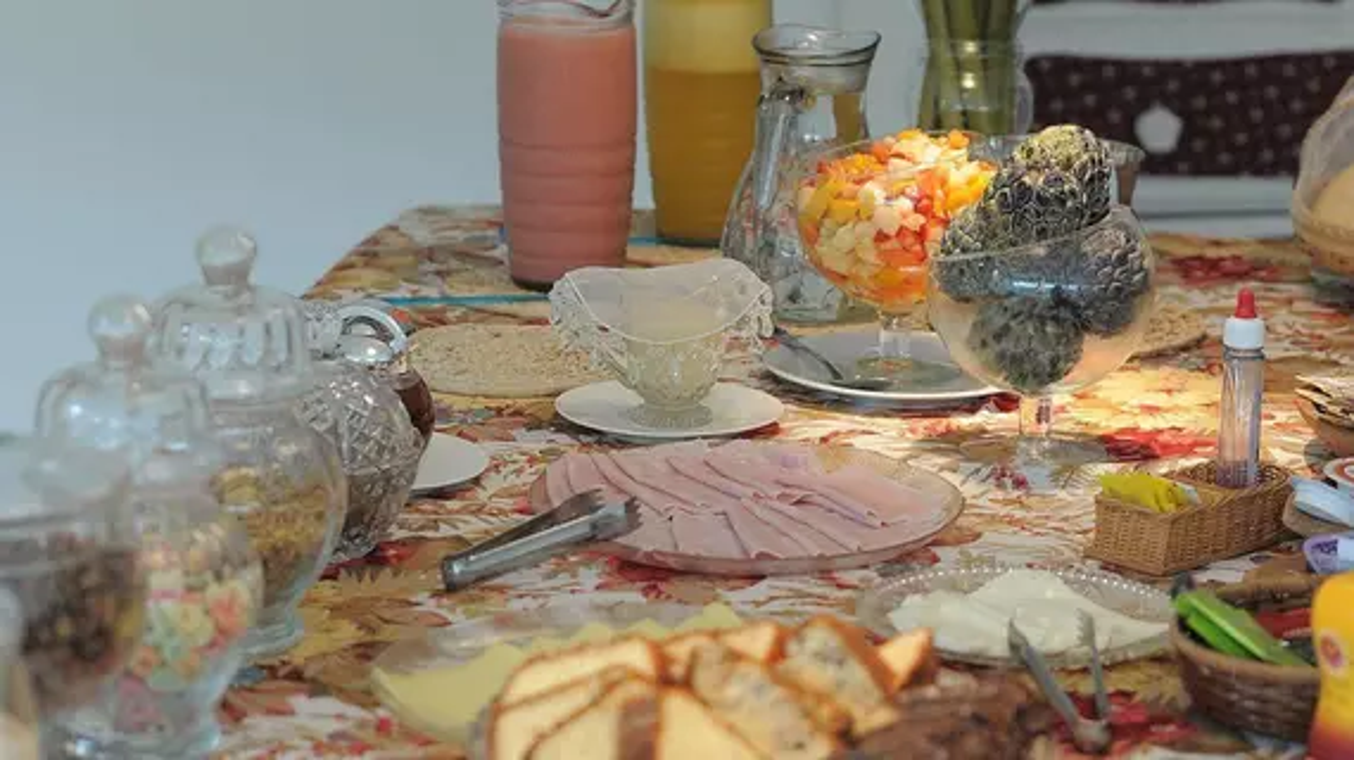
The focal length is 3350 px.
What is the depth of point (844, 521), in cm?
220.8
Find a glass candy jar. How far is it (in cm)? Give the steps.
Location: (257, 423)
Endpoints: (214, 233), (295, 642)
Apparent span = sqrt((295 - 214)^2 + (642 - 233)^2) = 417 px
True span: about 24.1 cm
Depth = focal length * true span / apparent span = 3350 * 24.1 / 417 = 193.6 cm
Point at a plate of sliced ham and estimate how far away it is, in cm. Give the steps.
Location: (758, 507)
Endpoints: (530, 492), (958, 516)
Apparent span = sqrt((958 - 530)^2 + (516 - 492)^2) = 429 px
True span: about 28.6 cm
Depth = focal length * true span / apparent span = 3350 * 28.6 / 429 = 223.3 cm
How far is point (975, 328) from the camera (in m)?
2.38
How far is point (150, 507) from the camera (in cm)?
178.8
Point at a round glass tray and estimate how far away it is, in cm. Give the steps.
Location: (804, 561)
Endpoints: (538, 509), (960, 499)
Apparent span = sqrt((960 - 538)^2 + (509 - 499)^2) = 422 px
True span: about 29.0 cm
Depth = focal length * true span / apparent span = 3350 * 29.0 / 422 = 230.2 cm
